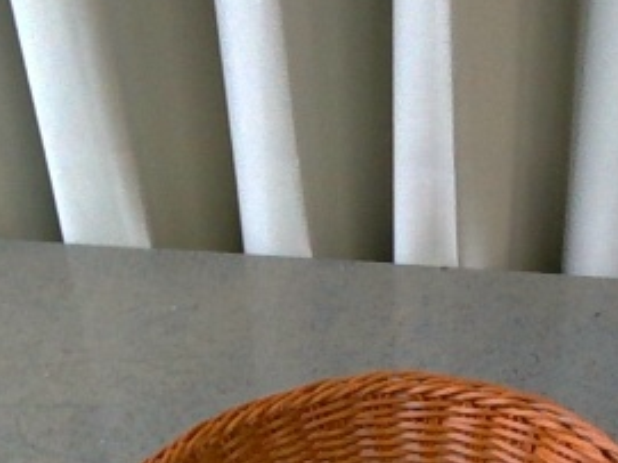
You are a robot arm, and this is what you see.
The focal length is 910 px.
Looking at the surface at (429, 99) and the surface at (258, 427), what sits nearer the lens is the surface at (258, 427).
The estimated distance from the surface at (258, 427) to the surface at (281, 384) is 143 mm.
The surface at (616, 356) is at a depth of 566 mm.
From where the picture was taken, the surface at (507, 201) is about 654 mm away.
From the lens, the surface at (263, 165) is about 679 mm away.
